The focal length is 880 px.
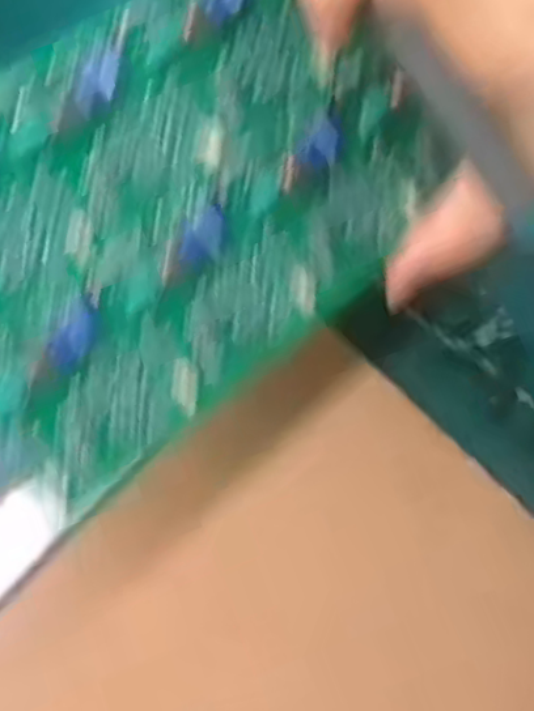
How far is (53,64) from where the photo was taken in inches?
8.87

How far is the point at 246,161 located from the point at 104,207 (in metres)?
0.044

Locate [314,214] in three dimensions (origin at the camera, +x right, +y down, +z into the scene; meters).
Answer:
(0.014, -0.042, 0.263)

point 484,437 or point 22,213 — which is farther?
point 484,437

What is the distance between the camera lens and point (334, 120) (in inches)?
10.28

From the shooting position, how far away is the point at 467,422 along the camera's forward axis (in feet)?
1.130

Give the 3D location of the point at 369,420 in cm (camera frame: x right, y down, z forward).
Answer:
(3.6, 2.3, 33.2)

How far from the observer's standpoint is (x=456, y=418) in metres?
0.344

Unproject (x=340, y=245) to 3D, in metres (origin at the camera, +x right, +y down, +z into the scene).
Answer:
(0.022, -0.034, 0.268)

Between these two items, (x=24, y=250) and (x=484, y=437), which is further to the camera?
(x=484, y=437)

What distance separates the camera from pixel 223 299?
253 millimetres

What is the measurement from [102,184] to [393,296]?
101 millimetres

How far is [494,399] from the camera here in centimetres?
34.6

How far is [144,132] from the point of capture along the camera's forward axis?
9.40 inches

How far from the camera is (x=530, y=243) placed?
0.241 metres

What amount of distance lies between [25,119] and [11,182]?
17 mm

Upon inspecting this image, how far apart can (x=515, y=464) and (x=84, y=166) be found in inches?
7.83

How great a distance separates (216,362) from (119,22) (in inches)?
3.89

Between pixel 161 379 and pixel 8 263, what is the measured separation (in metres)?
0.054

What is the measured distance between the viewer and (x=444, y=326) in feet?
1.146
